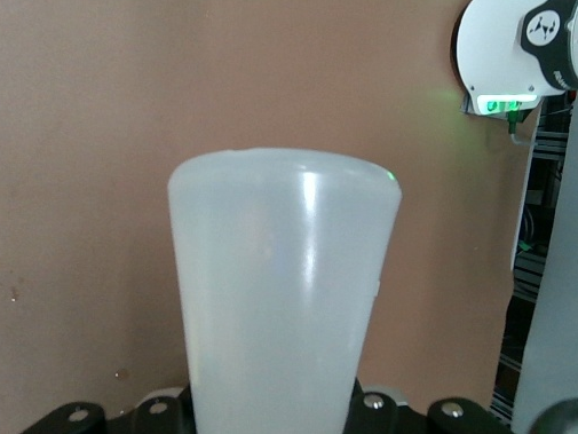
Q1. Which is the more faraway one, the spot at pixel (444, 218) or the spot at pixel (107, 80)?
A1. The spot at pixel (444, 218)

Q2. What is the distance between the camera and the spot at pixel (50, 389)? Roughly is fine. Write numbers in words.
A2. Sixteen inches

Q3. Can you see whether the spot at pixel (522, 127) or the spot at pixel (58, 304) is farther from the camera?
A3. The spot at pixel (522, 127)

Q4. What distance separates the spot at pixel (62, 14) from the camera? Roughly is fine. Write numbers in words.
A4. Thirteen inches

Q5. Find the depth of the spot at pixel (339, 211). Roughly is fine. Write numbers in words.
A5. Four inches

Q6. Straight-line distance, the spot at pixel (50, 389) to the spot at pixel (522, 127)? Roughly is fine. Write numbers in words.
A6. Twenty-eight inches

Q7. How far off is the spot at pixel (62, 14) from the spot at pixel (58, 304)? Roughly is fine. Write numbers in words.
A7. Nine inches

